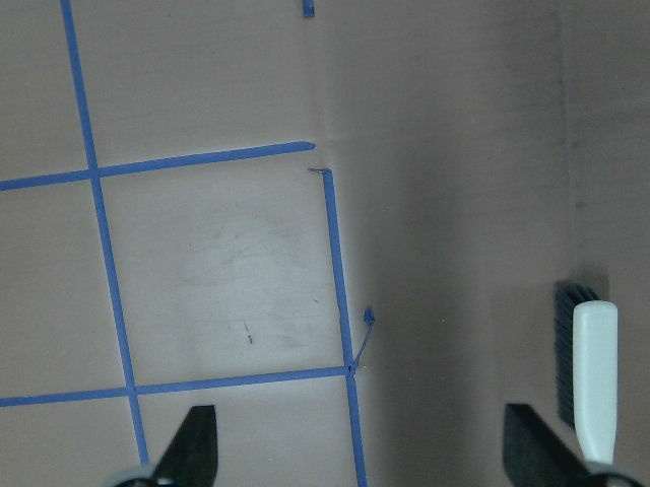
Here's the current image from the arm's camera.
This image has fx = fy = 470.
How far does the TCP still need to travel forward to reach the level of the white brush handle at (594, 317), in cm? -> For the fingertips to be even with the white brush handle at (594, 317), the arm must advance 26.6 centimeters.
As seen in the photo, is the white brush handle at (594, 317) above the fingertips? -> Yes.
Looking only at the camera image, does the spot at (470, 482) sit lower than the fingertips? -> Yes.
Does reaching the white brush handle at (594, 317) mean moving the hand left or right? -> Horizontally, the white brush handle at (594, 317) is offset from the gripper to the right.
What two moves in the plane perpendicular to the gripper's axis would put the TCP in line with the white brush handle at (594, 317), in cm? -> To line the gripper up with the white brush handle at (594, 317) in its own frame, it should move 22.8 centimeters right and 3.8 centimeters down.
